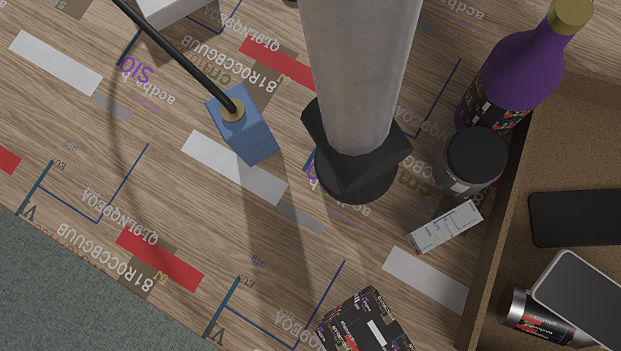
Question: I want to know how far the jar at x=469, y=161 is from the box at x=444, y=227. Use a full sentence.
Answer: Measured in 3D, the distance from the jar at x=469, y=161 to the box at x=444, y=227 is 88 mm.

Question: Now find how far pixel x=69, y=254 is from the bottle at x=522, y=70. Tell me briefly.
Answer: Straight-line distance, the bottle at x=522, y=70 to pixel x=69, y=254: 1309 mm.

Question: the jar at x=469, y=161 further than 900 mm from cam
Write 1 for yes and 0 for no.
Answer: 0

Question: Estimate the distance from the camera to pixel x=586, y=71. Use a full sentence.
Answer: From the viewpoint of this photo, pixel x=586, y=71 is 623 mm away.

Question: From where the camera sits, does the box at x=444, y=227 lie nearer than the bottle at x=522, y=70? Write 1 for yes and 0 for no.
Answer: 0

